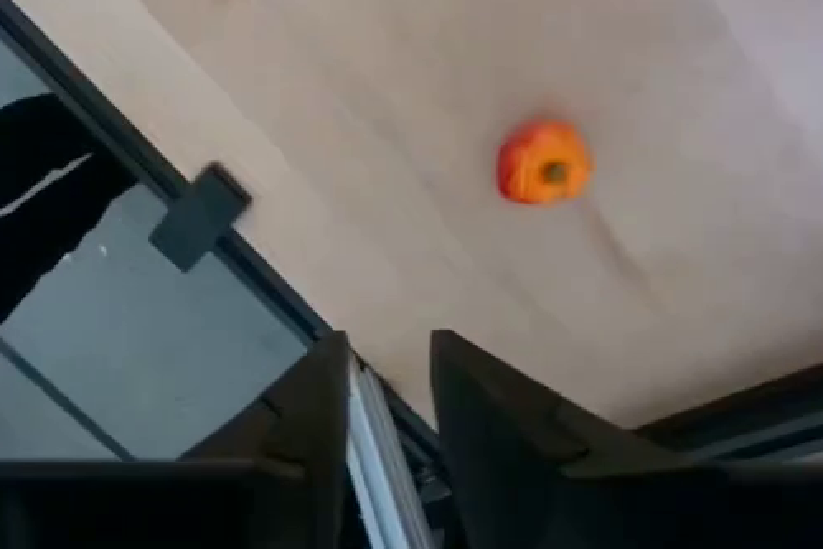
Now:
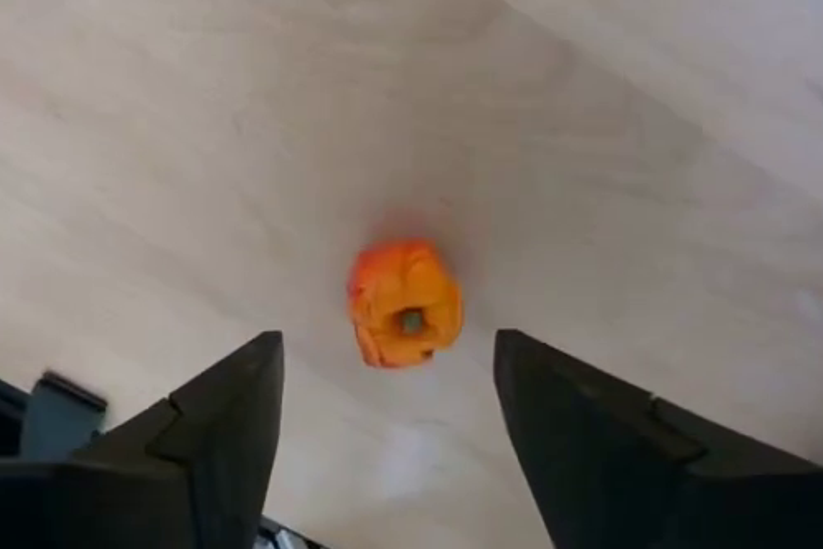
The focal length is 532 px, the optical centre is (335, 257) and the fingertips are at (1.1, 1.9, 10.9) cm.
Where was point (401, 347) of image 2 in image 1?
[538, 189]
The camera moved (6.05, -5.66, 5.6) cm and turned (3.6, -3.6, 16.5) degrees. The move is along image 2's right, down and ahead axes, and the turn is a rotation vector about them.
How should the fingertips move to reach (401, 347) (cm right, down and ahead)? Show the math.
In image 1: (538, 189)
Lens distortion: small
Corrected for the turn = (538, 189) rotated by (-3.6, 3.6, -16.5) degrees = (551, 161)
Parallax in y = 161 - 347 = -186 px
Pixels from centre = 161 - 257 = -96 px
Depth = (focal length · move down - pixels from centre · move ahead) / parallax = (532 · (-5.66) - (-96) · 5.6) / (-186) = (-3011.12 - (-537.6)) / (-186) = -2473.52 / (-186) = 13.3 cm
Right of the camera = (x - centre x) · depth / focal length = (401 - 335) · 13.3 / 532 = 1.7 cm
Down from the camera = (y - centre y) · depth / focal length = (347 - 257) · 13.3 / 532 = 2.2 cm
Offset = (right, down, depth) - fingertips = (1.7, 2.2, 13.3) - (1.1, 1.9, 10.9) = (0.6, 0.3, 2.4) cm
Between the fingers? no
